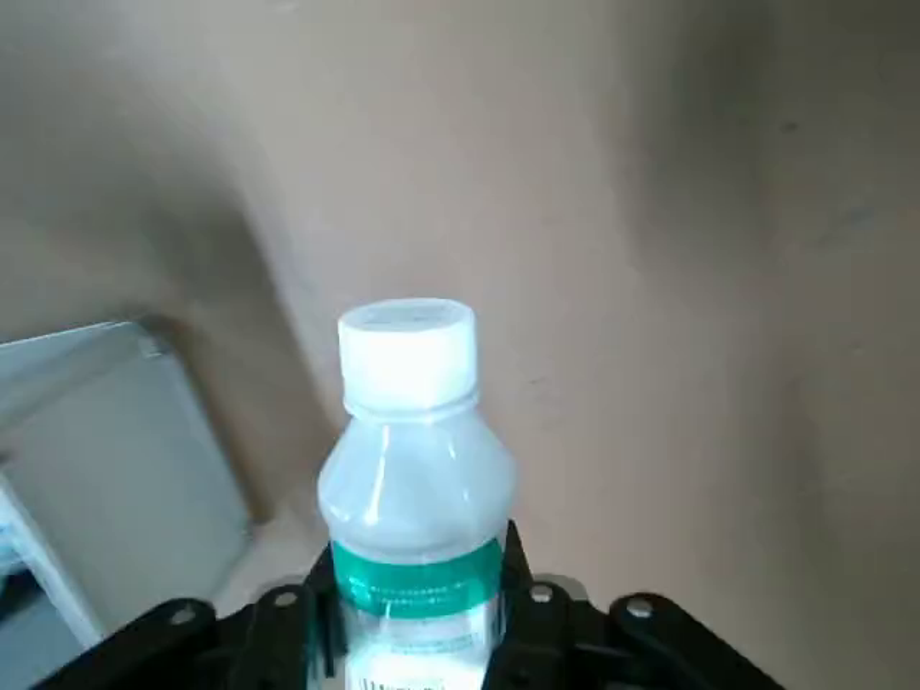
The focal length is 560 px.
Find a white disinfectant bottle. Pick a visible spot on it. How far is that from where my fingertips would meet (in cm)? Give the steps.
Where the fingertips would meet: pixel (431, 542), depth ≈ 15.6 cm
White disinfectant bottle: pixel (417, 480), depth ≈ 10.7 cm
Forward = object depth − fingertip depth = 10.7 − 15.6 = -4.9 cm
Right of the fingertips ≈ 0.0 cm
Down from the fingertips ≈ -2.9 cm
Straight-line distance = √(forward² + right² + down²) = √((-4.9)² + 0.0² + (-2.9)²) = 5.7 cm
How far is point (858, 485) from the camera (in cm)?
27.7
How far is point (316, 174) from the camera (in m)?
0.258
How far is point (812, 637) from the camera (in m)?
0.319
